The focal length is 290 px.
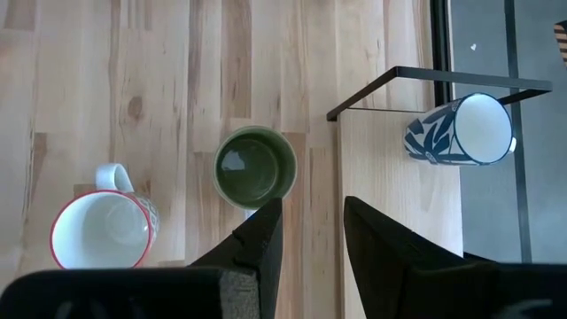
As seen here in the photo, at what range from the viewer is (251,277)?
0.053m

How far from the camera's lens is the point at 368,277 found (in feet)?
0.266

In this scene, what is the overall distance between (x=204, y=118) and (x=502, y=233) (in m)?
1.911

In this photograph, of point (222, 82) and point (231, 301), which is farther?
point (222, 82)

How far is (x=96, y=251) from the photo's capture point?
11.16 inches

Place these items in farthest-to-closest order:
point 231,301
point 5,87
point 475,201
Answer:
point 475,201
point 5,87
point 231,301

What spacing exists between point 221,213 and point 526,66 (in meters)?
2.253

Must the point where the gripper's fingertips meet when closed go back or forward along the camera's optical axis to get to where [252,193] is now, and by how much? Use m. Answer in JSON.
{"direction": "forward", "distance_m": 0.290}

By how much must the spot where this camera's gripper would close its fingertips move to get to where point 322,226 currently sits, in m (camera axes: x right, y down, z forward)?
(0.041, 0.080, 0.320)

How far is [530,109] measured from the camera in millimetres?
1788

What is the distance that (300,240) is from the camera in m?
0.419

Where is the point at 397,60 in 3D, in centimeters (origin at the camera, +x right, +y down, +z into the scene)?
(18.5, -17.0, 48.5)

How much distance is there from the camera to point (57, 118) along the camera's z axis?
352mm

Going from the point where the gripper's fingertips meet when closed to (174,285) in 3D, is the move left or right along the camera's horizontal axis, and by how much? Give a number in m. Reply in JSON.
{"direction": "left", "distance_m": 0.025}

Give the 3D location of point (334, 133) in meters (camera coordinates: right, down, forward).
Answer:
(0.071, -0.042, 0.445)

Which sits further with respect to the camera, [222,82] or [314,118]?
[314,118]

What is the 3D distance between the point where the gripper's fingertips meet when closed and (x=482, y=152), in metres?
0.295

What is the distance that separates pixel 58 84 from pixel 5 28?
85 millimetres

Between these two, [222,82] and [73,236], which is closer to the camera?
[73,236]

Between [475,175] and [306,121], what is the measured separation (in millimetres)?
1604

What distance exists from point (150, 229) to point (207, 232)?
117 mm

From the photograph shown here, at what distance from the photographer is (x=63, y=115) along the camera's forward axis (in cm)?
35.4

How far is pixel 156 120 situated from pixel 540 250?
2232mm

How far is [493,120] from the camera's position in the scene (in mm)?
329

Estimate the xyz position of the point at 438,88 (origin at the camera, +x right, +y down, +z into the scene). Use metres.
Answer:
(0.261, -0.127, 0.497)

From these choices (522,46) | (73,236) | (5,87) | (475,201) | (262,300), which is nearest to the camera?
(262,300)

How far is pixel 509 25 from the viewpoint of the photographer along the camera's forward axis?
180.2 cm
